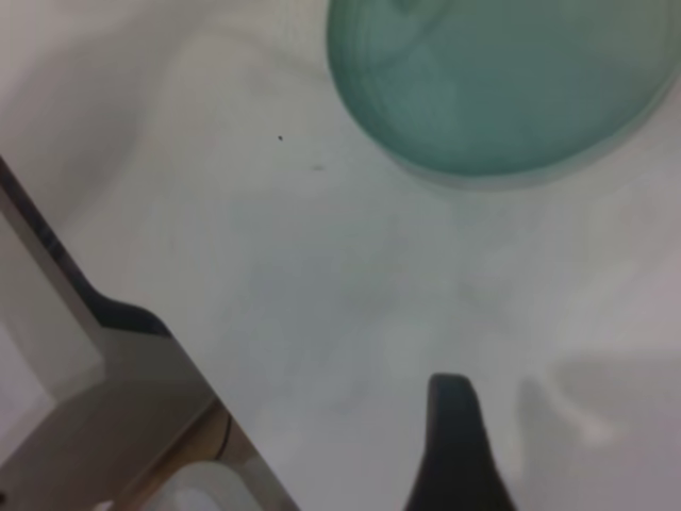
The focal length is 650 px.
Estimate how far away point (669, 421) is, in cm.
30.2
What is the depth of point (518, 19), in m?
0.36
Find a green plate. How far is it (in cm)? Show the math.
Pixel: (500, 84)
Edge pixels: (337, 91), (665, 91)
Size in pixels = 665 − 337 = 328 px
Real size ≈ 17.1 cm
Depth = focal length × real size / size in pixels = 650 × 17.1 / 328 = 33.9 cm
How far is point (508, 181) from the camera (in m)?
0.35
